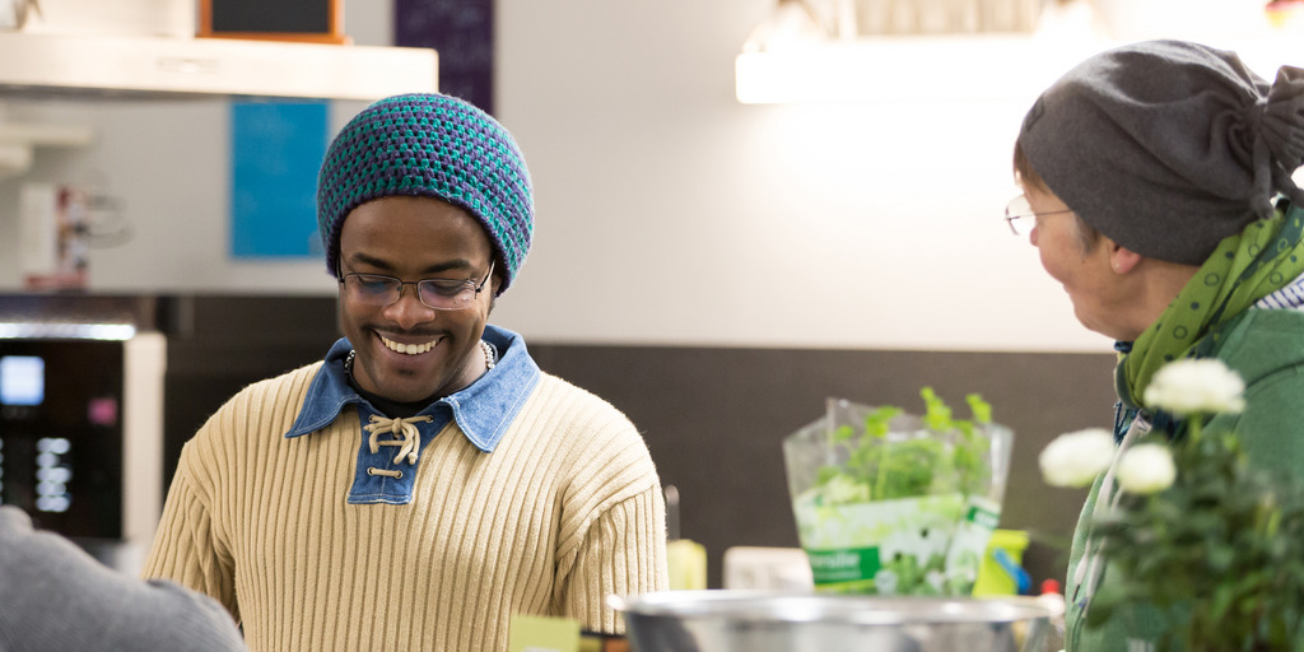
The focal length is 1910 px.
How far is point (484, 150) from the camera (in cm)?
185.3
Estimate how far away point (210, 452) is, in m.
1.934
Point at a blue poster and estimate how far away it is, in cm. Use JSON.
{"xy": [275, 176], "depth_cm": 397.7}
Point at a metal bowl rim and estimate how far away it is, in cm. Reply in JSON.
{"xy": [828, 609], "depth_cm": 144.3}
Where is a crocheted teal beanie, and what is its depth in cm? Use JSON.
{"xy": [429, 170], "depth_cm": 180.8}
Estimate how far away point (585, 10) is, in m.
3.732
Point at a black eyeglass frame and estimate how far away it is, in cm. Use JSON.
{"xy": [419, 285], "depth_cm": 183.6}
